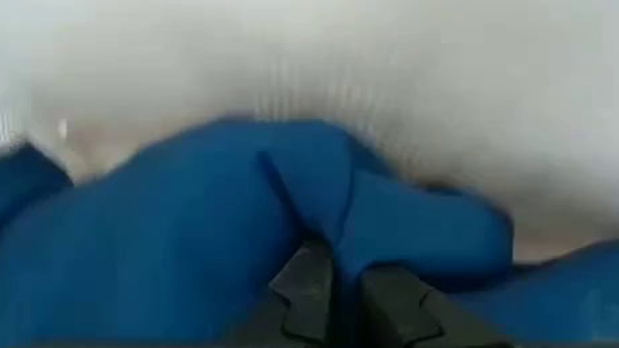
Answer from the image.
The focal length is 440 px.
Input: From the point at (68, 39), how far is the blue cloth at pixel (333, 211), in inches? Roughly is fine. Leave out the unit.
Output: 4
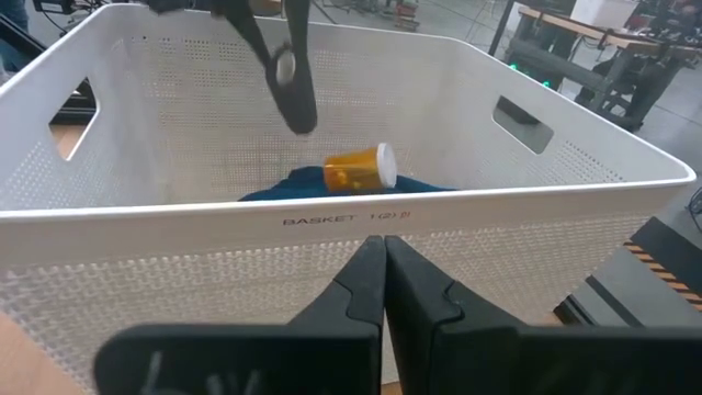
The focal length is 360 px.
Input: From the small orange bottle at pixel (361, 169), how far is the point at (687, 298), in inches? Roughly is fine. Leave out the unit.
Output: 84
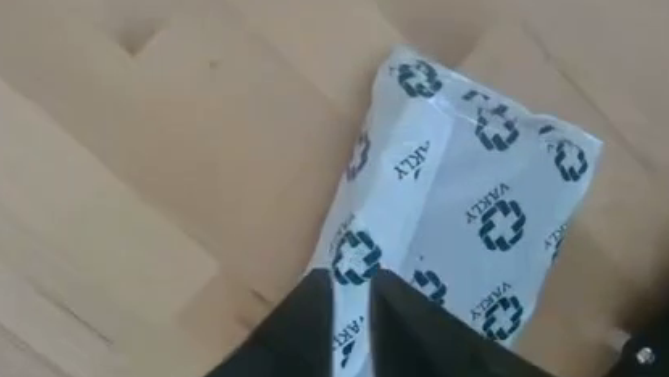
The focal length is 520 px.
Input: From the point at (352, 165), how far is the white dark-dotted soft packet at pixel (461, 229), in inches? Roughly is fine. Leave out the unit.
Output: 2
